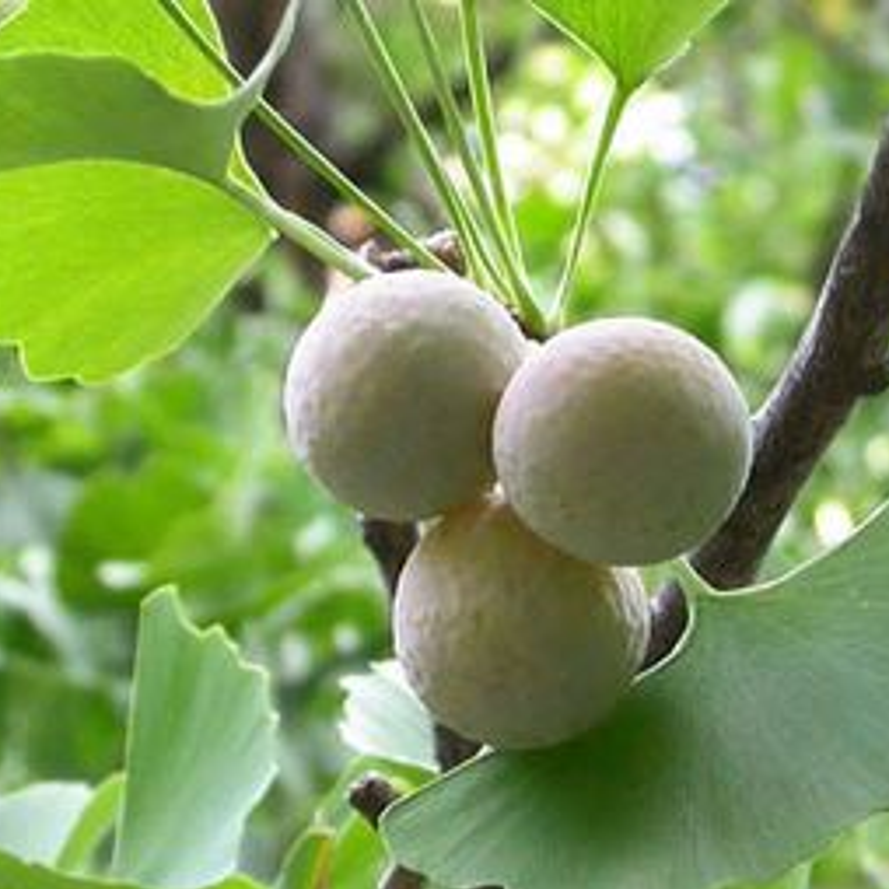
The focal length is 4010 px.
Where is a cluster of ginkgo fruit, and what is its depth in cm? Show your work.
Position in the image: (516, 488)
Opposite edges: (397, 274), (628, 684)
Apparent span = sqrt((628 - 397)**2 + (684 - 274)**2) = 471 px
Actual span ~ 4.5 cm
Depth = focal length * actual span / apparent span = 4010 * 4.5 / 471 = 38.3 cm
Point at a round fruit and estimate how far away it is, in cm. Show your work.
Position in the image: (624, 442)
Opposite edges: (495, 442), (750, 439)
Apparent span = sqrt((750 - 495)**2 + (442 - 439)**2) = 255 px
Actual span ~ 2.4 cm
Depth = focal length * actual span / apparent span = 4010 * 2.4 / 255 = 37.7 cm
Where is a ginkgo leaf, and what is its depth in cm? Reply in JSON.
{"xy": [785, 698], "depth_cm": 39.5}
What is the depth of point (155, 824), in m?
0.49
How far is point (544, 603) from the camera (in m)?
0.38
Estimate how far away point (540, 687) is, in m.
0.39
